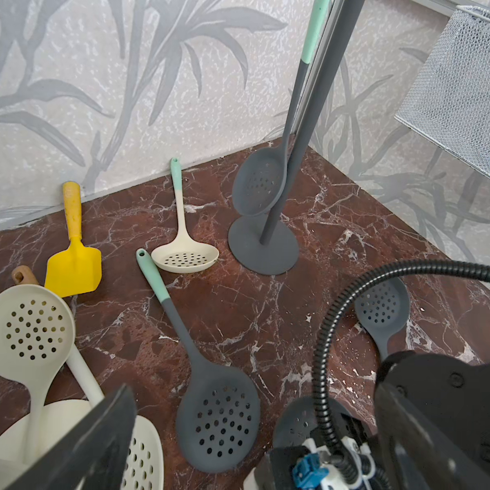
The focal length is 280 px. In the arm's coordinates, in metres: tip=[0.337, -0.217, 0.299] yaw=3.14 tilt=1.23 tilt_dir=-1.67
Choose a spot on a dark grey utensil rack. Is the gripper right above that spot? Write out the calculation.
Dark grey utensil rack: at (293, 170)
Where the gripper would land: (192, 478)
Gap right in the image: about 0.083 m
Gap up in the image: about 0.317 m
Image right, in the arm's axes = (cos(yaw), sin(yaw)) = (cos(3.14), sin(3.14)) = (-1.000, 0.002)
Image up, in the arm's axes = (-sin(yaw), cos(yaw)) = (-0.002, -1.000)
Move = gap right * image right + gap up * image up = 0.083 * (-1.000, 0.002) + 0.317 * (-0.002, -1.000) = (-0.084, -0.317) m
Goal = tip + move = (0.337, -0.217) + (-0.084, -0.317) = (0.253, -0.534) m
Distance to move = sqrt((-0.084)^2 + (-0.317)^2) = 0.328 m
Lined up (within 0.02 m)? 0.328 >= 0.02, so no
